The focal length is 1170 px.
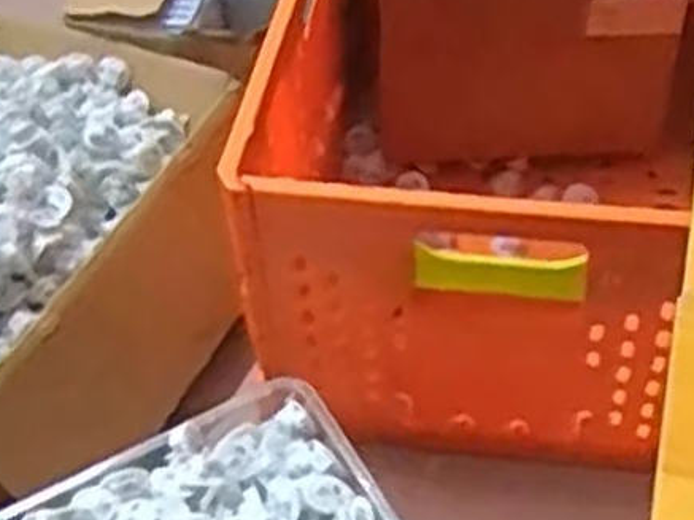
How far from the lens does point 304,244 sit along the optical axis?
2.782ft

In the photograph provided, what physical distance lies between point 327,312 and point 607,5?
1.366 feet

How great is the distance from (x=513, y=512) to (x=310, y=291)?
0.926ft

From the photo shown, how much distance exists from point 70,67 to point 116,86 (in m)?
0.050

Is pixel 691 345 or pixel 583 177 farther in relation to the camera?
pixel 583 177

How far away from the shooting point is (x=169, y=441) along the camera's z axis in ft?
2.778

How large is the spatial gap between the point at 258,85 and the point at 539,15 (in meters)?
0.328

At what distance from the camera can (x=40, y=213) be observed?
3.173 ft

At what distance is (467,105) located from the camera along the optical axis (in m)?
1.155

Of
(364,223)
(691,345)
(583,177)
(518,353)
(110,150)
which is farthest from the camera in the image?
(583,177)

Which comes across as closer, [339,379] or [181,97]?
[339,379]

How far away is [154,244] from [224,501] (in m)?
0.296

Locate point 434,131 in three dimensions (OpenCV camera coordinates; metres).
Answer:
(0.088, -0.130, 1.173)

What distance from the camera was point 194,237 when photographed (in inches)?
42.13

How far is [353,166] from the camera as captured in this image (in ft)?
4.157

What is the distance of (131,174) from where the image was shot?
1046 mm

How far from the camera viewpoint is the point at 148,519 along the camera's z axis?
819 millimetres

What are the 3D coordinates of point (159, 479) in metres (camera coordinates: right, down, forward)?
(-0.131, 0.152, 0.833)

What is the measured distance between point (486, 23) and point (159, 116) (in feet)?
1.052

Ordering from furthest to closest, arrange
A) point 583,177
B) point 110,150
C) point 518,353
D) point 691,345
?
point 583,177, point 110,150, point 518,353, point 691,345

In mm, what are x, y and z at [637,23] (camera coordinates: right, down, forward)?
(273, -222, 1083)

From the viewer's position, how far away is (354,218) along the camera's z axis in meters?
0.831

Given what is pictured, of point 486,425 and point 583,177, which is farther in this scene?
point 583,177
